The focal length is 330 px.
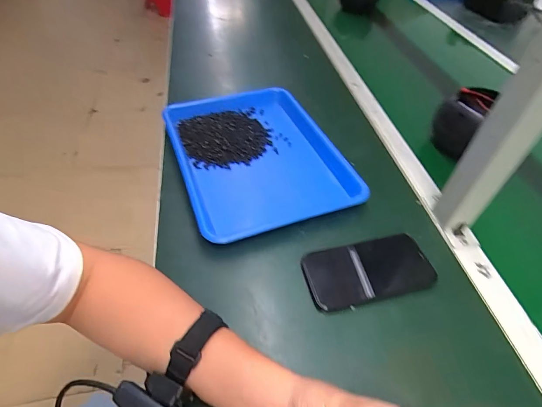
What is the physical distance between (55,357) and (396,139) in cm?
102.5

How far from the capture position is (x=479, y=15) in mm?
1117

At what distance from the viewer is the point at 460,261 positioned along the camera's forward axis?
44.5cm

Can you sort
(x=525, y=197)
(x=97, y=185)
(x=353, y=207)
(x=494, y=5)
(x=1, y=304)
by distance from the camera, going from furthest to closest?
(x=97, y=185) > (x=494, y=5) > (x=525, y=197) > (x=353, y=207) > (x=1, y=304)

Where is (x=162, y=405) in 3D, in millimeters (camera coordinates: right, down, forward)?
(-87, 163, 270)

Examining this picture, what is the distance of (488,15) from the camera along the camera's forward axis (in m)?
1.116

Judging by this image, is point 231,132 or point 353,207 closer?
point 353,207

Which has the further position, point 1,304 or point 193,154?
point 193,154

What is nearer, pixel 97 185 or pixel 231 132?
pixel 231 132

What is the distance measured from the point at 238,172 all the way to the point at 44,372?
0.844 m

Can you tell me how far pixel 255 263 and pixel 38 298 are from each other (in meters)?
0.228

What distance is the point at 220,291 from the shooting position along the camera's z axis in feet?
1.334

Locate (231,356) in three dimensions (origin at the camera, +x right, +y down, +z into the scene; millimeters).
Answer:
(-35, 135, 295)

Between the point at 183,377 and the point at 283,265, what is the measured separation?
0.180 m

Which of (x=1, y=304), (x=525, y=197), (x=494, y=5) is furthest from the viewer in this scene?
(x=494, y=5)

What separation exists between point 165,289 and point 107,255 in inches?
2.85

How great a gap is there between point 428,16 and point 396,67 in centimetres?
20.1

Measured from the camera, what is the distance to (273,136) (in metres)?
0.603

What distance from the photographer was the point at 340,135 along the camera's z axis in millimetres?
722

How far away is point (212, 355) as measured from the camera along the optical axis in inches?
11.64

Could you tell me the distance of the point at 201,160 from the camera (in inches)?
21.72

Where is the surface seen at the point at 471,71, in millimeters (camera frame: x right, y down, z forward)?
(787, -517, 1317)

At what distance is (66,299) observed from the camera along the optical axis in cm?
30.9
